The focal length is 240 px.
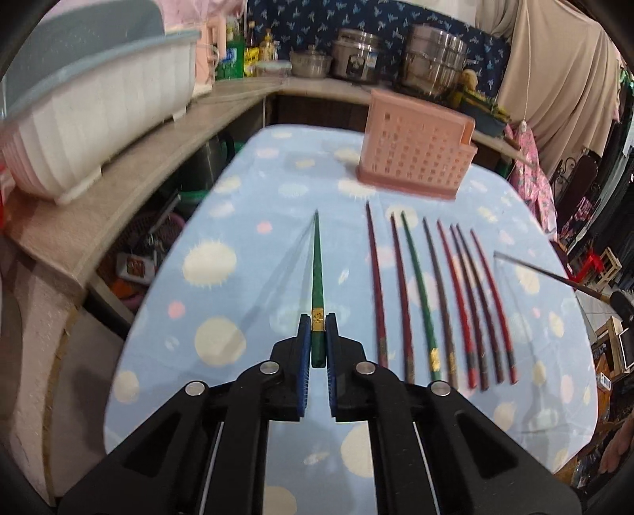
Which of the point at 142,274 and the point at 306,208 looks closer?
the point at 306,208

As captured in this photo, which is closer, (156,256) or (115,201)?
(115,201)

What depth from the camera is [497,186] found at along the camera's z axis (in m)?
0.468

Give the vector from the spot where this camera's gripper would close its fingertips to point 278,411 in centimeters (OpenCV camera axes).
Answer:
(-1.1, 1.0, -7.0)

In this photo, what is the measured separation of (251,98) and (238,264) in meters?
0.444

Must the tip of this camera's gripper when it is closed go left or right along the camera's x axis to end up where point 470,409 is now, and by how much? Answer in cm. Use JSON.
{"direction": "right", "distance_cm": 4.2}

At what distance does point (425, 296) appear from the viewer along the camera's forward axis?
9.52 inches

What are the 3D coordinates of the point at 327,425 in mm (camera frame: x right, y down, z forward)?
(8, 133, 160)

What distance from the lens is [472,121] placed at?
307 mm

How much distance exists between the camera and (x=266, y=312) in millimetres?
219

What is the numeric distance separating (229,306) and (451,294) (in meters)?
0.242

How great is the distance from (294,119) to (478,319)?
0.912 m

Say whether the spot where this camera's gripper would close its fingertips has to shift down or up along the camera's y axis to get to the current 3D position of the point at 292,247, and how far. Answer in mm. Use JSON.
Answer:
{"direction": "up", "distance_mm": 46}

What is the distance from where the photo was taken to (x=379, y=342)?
209mm

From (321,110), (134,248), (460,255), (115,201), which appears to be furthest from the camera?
(321,110)

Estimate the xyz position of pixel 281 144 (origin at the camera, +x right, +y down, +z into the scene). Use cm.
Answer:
(-7.1, -22.3, 44.1)

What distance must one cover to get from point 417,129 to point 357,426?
0.359 m

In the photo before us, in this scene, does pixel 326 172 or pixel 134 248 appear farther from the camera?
pixel 134 248

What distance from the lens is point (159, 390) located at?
154 millimetres

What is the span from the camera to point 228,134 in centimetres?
65.6

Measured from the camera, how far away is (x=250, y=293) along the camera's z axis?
9.05 inches

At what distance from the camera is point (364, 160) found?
35.0cm

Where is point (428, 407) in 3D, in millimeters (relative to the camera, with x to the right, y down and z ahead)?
(32, 43, 54)

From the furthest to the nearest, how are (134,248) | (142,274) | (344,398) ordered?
1. (134,248)
2. (142,274)
3. (344,398)

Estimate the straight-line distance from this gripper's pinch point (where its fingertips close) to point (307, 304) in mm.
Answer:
99

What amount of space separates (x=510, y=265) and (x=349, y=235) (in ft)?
0.863

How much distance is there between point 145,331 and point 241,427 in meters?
0.207
